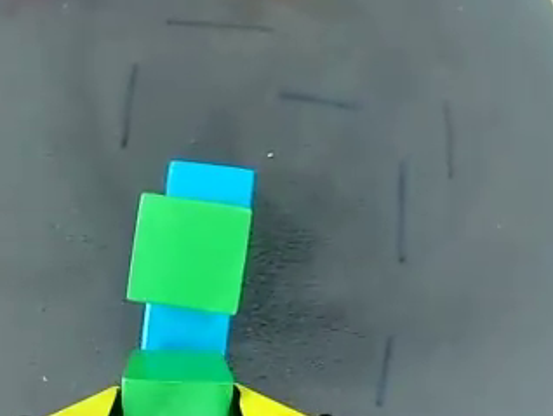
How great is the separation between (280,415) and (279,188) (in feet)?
0.327

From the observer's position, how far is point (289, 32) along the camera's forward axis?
0.172 m

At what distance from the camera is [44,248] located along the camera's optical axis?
0.138m

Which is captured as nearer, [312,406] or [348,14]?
[312,406]

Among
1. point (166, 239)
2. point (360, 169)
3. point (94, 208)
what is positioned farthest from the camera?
point (360, 169)

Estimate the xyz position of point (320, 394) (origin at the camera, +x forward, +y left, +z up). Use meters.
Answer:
(0.154, -0.024, -0.084)

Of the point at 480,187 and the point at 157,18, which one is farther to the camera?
the point at 480,187

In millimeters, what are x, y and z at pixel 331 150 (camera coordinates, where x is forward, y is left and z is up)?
(167, -26, 26)

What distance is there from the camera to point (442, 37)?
192mm

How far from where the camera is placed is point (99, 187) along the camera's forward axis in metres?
0.146

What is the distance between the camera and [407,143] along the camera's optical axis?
17.6 cm

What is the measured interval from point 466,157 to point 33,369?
0.803 feet

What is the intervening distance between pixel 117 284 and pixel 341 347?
0.341 ft

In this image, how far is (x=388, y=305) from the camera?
16.4cm

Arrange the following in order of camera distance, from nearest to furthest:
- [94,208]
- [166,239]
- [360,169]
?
[166,239]
[94,208]
[360,169]

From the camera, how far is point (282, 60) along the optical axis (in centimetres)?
16.9

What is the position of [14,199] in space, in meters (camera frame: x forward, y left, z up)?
(0.137, 0.118, 0.008)

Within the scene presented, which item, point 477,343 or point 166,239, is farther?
point 477,343

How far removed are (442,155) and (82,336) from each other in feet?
0.643

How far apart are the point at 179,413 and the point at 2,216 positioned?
0.126 meters

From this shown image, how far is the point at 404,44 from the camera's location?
0.185m

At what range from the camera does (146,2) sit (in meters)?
0.161

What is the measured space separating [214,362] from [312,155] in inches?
3.96
